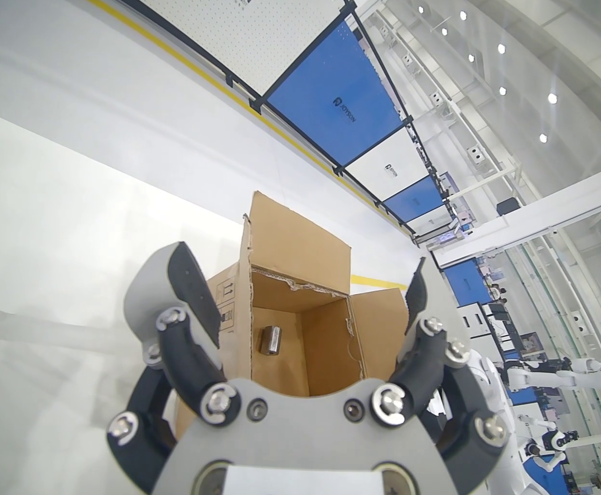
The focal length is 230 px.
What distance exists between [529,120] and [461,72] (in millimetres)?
2482

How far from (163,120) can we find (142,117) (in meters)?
0.119

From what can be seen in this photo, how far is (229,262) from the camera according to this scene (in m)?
0.522

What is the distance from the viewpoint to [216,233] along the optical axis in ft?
1.733

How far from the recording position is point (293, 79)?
203.7 cm

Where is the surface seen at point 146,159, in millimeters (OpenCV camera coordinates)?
(-786, -448, 1159)

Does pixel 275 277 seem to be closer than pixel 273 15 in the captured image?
Yes

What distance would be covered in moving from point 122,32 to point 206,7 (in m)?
0.577

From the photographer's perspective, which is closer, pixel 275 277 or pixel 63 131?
pixel 275 277

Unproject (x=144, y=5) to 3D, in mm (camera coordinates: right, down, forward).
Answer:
(-1044, -1610, 1396)

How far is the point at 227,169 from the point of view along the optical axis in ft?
5.225

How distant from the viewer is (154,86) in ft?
4.518

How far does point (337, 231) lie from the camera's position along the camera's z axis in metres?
2.526

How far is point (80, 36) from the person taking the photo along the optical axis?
1098 mm

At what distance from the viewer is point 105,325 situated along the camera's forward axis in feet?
1.040

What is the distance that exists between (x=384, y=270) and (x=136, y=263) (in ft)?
10.440

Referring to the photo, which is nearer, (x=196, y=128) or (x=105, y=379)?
(x=105, y=379)

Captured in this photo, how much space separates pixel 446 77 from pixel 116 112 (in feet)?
29.659

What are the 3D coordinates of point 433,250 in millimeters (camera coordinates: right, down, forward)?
(3853, 84, 6527)

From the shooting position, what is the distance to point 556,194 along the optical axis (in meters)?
4.558

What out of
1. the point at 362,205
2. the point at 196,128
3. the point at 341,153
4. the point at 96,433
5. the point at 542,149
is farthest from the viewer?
the point at 542,149

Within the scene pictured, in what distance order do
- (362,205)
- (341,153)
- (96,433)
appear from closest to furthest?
(96,433) < (341,153) < (362,205)

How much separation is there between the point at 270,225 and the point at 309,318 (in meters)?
0.304
